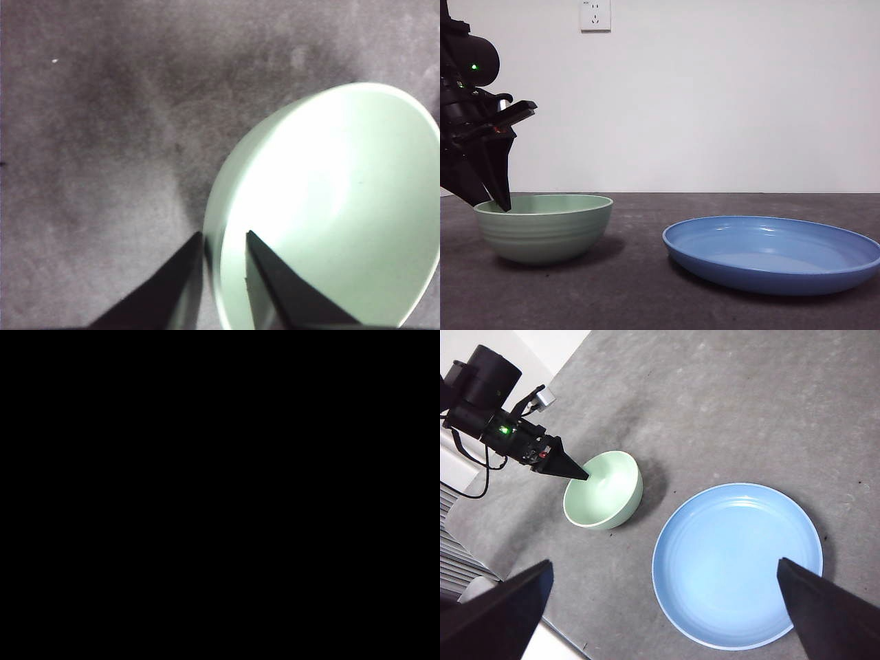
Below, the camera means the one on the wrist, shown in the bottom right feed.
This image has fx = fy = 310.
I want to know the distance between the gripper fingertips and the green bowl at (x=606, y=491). Around 0.420 m to the green bowl at (x=606, y=491).
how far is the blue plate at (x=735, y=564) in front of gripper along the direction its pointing Roughly 0.214 m ahead of the tips.
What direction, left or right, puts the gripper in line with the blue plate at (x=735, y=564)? For the blue plate at (x=735, y=564), it's right.
